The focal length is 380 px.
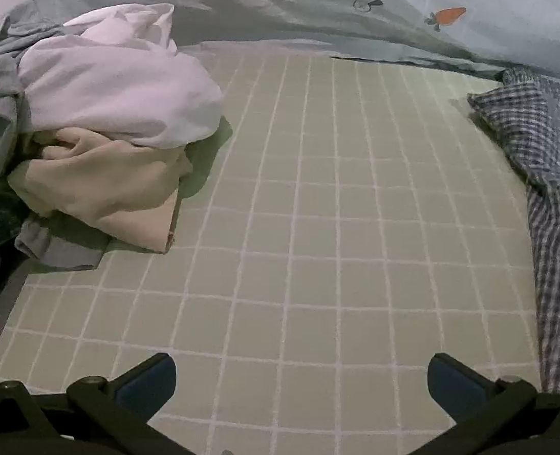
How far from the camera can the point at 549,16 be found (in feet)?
1.53

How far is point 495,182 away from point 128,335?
38.1cm

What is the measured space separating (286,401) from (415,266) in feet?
0.49

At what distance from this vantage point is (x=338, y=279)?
0.29 m

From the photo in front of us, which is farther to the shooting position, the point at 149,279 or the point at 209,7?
the point at 209,7

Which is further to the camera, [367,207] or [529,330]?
[367,207]

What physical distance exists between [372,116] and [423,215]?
0.18 meters

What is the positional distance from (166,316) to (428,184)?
0.896 ft

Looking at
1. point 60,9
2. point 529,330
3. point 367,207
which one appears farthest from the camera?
point 60,9

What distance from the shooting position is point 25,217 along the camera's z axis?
0.28 meters

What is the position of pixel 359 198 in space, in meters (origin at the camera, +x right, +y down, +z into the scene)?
(0.073, -0.027, 0.349)

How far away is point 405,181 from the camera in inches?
14.38

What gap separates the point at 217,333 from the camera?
10.15 inches

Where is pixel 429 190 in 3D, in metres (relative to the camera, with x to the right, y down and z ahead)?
(0.145, -0.038, 0.356)

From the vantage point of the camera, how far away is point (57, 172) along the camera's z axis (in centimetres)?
26.6

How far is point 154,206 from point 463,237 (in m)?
0.27

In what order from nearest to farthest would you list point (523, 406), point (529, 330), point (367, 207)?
1. point (523, 406)
2. point (529, 330)
3. point (367, 207)

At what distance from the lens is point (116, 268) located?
0.979ft

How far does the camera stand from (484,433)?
2.41 inches

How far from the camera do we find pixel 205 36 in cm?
58.2

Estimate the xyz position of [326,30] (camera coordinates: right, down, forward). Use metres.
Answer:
(0.069, -0.326, 0.568)

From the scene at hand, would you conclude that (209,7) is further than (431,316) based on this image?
Yes

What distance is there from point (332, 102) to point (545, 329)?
0.37m
